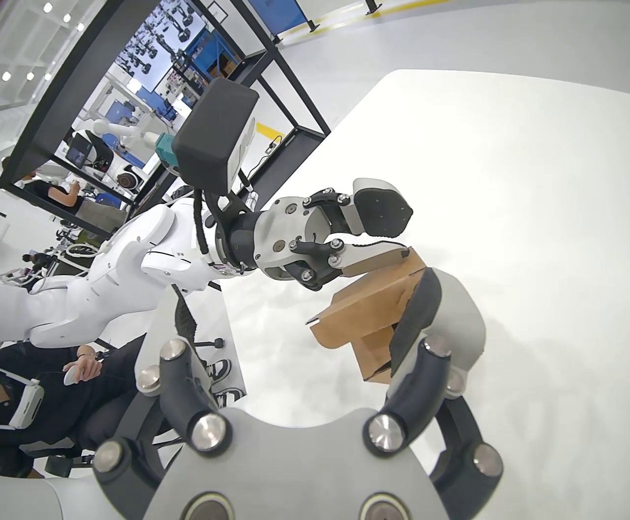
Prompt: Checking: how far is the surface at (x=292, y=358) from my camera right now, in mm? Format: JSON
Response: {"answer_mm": 329}

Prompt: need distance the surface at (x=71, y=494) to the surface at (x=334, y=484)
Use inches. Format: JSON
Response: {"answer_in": 18.5}

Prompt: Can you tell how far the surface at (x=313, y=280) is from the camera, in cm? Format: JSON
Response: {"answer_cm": 19.0}

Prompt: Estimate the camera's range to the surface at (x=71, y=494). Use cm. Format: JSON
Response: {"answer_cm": 28.1}

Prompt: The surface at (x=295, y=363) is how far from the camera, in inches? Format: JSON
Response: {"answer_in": 12.7}

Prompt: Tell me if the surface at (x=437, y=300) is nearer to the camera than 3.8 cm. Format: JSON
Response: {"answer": false}

